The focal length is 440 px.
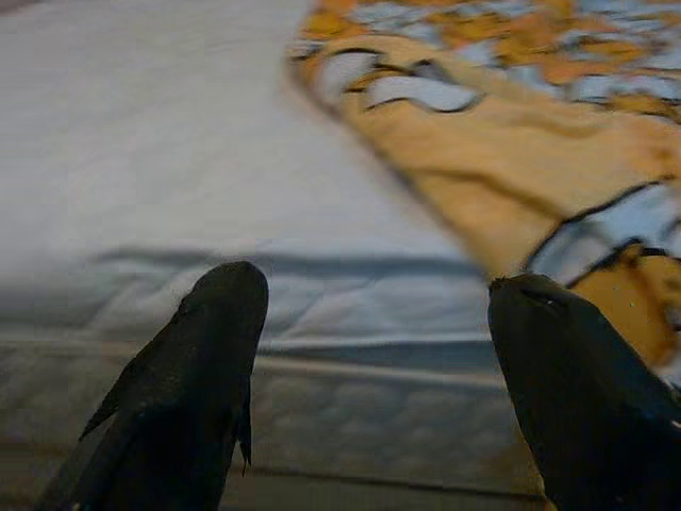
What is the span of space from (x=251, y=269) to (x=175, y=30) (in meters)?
0.95

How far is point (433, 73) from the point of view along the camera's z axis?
0.47 metres

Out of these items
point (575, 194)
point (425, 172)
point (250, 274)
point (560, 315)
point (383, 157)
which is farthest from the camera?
point (383, 157)

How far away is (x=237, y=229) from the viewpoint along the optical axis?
1.307 ft

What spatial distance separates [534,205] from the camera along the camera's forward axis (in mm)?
333

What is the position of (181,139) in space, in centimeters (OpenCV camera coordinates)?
(-19.5, -14.1, 52.2)

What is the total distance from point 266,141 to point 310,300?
225 mm

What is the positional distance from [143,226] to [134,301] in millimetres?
71

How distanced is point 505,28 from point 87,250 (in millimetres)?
782

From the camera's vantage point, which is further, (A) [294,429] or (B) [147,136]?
(B) [147,136]

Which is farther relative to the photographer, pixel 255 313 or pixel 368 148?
pixel 368 148

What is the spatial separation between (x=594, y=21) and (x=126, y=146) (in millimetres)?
864

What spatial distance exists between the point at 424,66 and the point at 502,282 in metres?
0.44

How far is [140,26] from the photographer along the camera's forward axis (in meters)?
0.89

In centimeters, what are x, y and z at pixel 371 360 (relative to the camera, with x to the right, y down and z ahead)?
(2.5, 9.3, 39.4)

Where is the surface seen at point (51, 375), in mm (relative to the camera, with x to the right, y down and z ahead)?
(-297, 120, 441)

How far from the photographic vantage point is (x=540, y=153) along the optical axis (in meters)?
0.38

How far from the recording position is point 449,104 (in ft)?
1.46

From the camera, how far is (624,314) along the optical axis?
311mm

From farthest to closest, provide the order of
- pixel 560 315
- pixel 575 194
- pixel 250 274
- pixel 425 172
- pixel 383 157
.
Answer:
pixel 383 157, pixel 425 172, pixel 575 194, pixel 250 274, pixel 560 315

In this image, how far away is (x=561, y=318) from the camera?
7.4 centimetres

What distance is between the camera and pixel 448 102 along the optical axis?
447mm

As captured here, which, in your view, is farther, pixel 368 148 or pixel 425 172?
pixel 368 148
